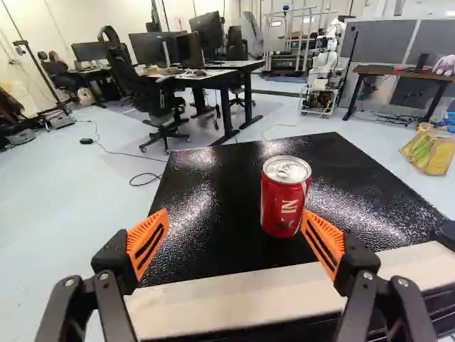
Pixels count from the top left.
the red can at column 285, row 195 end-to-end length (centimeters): 11.5
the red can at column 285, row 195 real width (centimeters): 5.3
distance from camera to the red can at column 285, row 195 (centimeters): 19.2
